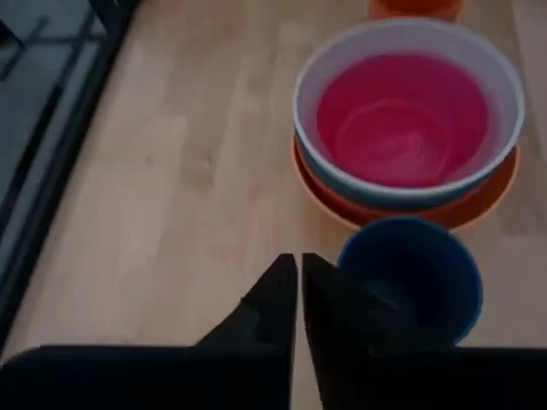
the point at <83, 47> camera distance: 1.94 m.
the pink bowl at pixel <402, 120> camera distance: 0.34 m.
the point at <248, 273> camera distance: 0.35 m.
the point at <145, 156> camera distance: 0.44 m.
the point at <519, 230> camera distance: 0.34 m.
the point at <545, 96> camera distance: 0.41 m.
